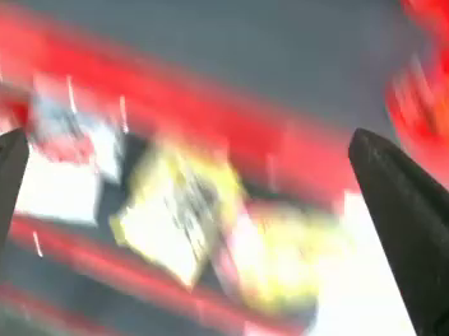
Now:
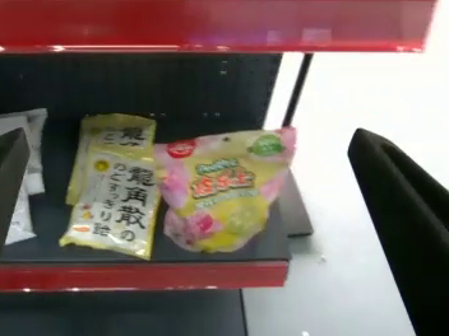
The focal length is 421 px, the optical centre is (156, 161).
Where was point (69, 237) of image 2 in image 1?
[126, 241]
